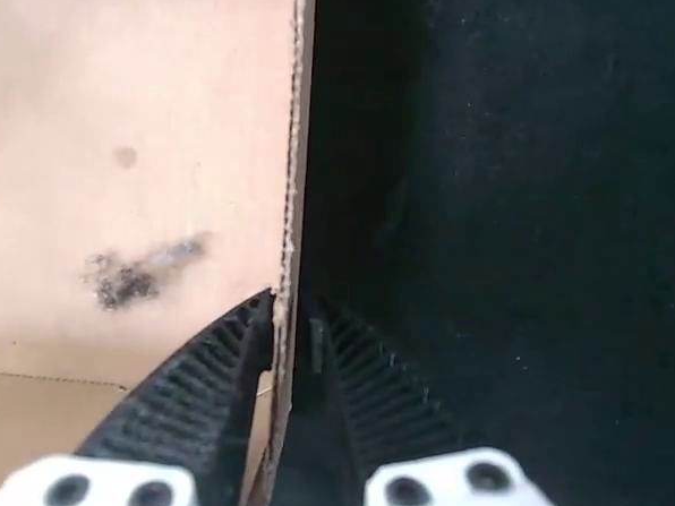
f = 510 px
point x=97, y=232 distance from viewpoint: 14.9cm
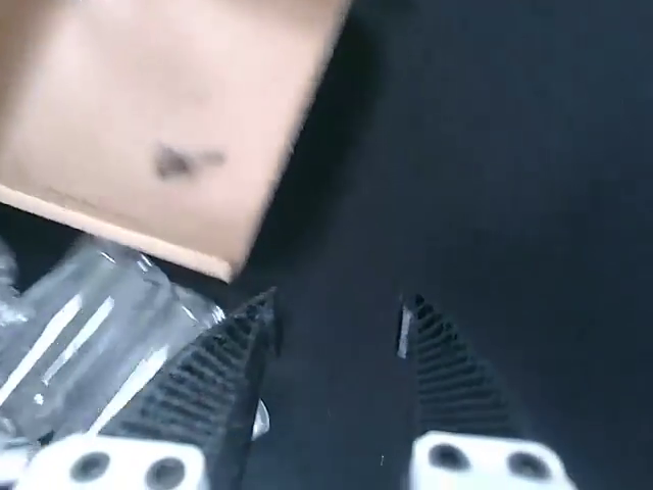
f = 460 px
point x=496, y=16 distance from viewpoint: 23.7cm
